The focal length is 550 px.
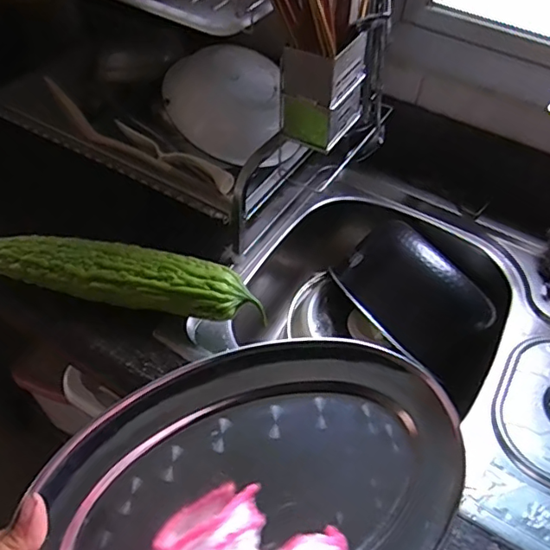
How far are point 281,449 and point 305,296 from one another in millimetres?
379

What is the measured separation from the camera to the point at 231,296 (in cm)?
60.9

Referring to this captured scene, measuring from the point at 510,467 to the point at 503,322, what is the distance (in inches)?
7.72

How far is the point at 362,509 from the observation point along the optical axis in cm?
42.0

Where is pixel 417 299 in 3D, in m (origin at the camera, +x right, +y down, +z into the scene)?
(0.182, 0.032, 0.707)

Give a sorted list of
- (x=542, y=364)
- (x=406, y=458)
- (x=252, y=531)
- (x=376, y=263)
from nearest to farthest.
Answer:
(x=252, y=531) < (x=406, y=458) < (x=542, y=364) < (x=376, y=263)

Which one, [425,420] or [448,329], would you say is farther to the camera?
[448,329]

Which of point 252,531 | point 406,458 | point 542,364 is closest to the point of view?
point 252,531

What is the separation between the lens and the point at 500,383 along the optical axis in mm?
646

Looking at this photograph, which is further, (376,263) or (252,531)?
(376,263)

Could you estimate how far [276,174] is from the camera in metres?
0.777

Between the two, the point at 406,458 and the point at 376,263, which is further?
the point at 376,263

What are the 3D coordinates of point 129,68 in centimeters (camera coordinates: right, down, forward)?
(-20.7, -29.3, 78.4)

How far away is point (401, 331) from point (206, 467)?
0.386 metres

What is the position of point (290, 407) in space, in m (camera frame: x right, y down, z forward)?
(0.012, 0.104, 0.433)

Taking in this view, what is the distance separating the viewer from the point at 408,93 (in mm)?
792

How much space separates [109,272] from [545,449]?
0.509m

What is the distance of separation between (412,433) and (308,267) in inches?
17.67

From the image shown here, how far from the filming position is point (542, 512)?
0.536 m

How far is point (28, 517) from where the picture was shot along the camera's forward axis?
1.035 feet

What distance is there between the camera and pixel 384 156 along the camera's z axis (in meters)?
0.820

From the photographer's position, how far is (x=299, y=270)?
0.861 meters

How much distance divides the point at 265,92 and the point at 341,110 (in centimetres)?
18.8
